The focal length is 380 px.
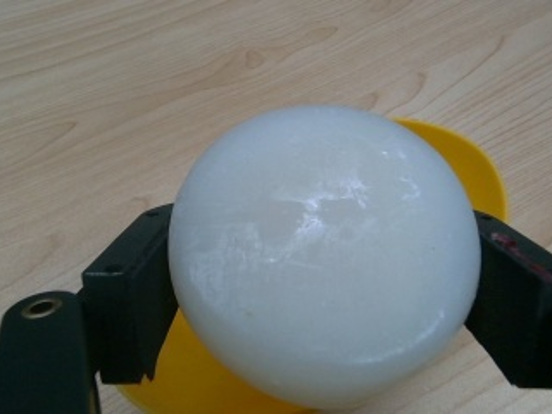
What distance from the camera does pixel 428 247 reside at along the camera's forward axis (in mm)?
70

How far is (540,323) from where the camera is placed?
67 millimetres

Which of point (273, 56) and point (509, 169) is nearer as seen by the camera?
point (509, 169)

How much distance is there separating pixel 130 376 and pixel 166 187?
12.0 centimetres

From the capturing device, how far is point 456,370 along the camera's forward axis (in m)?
0.144

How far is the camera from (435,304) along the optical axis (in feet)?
0.223

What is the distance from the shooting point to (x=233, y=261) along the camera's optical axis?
69 mm

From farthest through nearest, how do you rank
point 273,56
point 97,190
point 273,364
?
point 273,56 > point 97,190 > point 273,364

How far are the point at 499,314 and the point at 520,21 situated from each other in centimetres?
24.1

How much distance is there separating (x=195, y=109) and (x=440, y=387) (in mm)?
173

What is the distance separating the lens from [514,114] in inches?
7.98

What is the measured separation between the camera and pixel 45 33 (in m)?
0.231

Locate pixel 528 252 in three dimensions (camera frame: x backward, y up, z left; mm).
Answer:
(-75, -9, -51)

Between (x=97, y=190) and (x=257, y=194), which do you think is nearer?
(x=257, y=194)

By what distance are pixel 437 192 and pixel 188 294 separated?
0.173 ft

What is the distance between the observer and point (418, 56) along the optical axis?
0.732 ft

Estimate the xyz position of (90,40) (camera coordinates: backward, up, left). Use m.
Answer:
(-0.229, 0.102, 0.114)
